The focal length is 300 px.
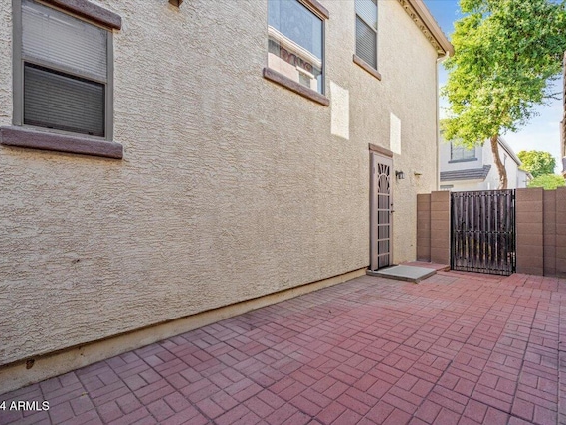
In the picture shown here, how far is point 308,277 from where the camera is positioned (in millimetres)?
5356

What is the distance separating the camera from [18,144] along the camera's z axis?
258 cm

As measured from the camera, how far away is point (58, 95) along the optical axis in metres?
2.91

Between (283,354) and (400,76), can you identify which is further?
(400,76)

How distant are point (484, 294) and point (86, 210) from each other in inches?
240

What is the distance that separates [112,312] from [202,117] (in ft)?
7.78

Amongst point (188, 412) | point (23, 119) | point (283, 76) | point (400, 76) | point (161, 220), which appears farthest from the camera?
point (400, 76)

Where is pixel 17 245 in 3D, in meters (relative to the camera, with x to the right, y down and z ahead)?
(-2.18, 0.27, 2.60)

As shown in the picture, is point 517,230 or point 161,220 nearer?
point 161,220

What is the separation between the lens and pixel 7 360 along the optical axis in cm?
254

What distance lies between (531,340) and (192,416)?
362 centimetres

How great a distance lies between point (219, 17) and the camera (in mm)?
3990

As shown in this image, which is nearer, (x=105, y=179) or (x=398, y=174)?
(x=105, y=179)

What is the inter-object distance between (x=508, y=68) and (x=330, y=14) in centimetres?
993

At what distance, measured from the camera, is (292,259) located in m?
5.02

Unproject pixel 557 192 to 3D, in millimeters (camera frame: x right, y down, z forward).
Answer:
(6059, -438, 6466)

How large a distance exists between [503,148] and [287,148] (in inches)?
834

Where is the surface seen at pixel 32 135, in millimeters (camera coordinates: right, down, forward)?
(-2099, -643, 2652)

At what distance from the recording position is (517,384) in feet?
8.13

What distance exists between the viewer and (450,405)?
2232 millimetres

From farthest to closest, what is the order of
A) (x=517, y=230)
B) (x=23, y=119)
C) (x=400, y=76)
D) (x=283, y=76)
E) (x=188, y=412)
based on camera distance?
1. (x=400, y=76)
2. (x=517, y=230)
3. (x=283, y=76)
4. (x=23, y=119)
5. (x=188, y=412)

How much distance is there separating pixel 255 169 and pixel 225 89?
3.70ft

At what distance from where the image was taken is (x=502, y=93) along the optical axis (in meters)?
11.6
